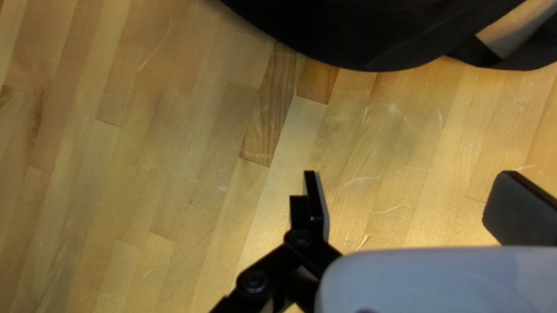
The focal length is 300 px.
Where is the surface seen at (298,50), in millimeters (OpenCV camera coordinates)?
(17, -87, 238)

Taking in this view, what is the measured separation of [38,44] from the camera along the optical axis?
0.954ft

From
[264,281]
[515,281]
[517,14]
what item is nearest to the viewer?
[515,281]

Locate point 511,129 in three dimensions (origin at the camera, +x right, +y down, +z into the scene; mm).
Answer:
(163, -23, 210)

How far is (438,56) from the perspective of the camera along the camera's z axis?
8.55 inches

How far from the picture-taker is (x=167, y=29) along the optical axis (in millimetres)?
264

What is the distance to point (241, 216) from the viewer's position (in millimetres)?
247

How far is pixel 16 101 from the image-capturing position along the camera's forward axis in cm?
29.4

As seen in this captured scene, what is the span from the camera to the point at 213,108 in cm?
25.4

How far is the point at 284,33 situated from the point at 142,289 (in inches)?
9.64

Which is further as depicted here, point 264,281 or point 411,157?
point 411,157

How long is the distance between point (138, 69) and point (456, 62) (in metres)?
0.256

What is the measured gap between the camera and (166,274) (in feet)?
0.846

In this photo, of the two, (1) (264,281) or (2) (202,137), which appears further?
(2) (202,137)

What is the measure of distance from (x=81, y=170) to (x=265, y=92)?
183 millimetres

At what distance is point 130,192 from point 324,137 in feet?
0.569

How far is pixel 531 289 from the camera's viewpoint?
0.226ft

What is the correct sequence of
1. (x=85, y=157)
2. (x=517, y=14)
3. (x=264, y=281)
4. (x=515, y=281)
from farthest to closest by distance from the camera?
(x=85, y=157)
(x=517, y=14)
(x=264, y=281)
(x=515, y=281)

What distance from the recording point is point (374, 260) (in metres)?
0.078

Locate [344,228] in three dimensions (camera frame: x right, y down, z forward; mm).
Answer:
(51, 50, 231)

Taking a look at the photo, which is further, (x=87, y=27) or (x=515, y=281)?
(x=87, y=27)

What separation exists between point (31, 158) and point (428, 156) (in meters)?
0.349

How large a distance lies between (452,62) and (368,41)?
0.201 feet
